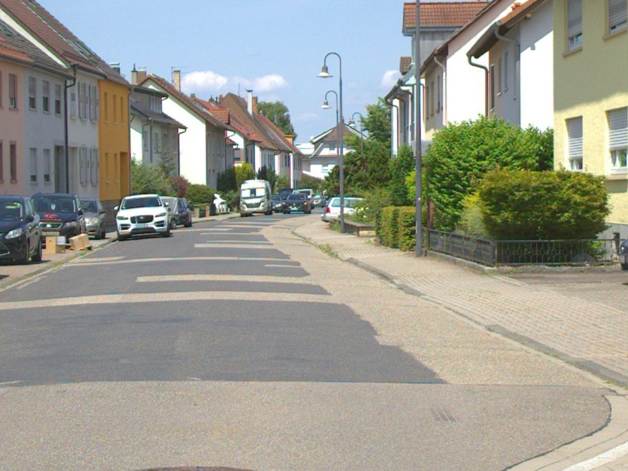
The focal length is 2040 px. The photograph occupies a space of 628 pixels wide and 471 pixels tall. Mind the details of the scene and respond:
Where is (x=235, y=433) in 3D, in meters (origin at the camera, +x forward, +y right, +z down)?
(13.14, -0.51, 1.27)

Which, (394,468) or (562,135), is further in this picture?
(562,135)

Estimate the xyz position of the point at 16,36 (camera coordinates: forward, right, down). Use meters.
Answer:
(79.20, -11.58, -7.69)

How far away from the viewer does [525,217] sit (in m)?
37.9

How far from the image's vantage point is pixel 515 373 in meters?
17.8

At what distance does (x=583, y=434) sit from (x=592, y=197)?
978 inches

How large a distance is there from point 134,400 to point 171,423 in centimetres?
121

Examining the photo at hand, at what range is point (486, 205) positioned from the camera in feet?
137

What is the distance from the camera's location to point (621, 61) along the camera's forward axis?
41822 mm

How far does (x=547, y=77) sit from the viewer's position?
5386 cm

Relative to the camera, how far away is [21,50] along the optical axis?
248 feet

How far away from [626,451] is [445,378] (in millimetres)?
4285

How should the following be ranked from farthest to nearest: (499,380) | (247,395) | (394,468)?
(499,380), (247,395), (394,468)

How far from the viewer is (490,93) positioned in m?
72.0

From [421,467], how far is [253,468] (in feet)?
3.13

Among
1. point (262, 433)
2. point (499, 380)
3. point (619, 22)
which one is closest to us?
point (262, 433)

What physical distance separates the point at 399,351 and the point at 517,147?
2830 centimetres

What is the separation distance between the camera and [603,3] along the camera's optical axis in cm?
4383

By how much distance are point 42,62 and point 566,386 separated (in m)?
62.2

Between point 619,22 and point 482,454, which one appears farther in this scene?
point 619,22

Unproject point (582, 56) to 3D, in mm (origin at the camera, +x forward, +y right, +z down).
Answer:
(46455, 6098, -4043)

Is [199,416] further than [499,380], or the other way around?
[499,380]

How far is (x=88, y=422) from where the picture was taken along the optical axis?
14.0 metres
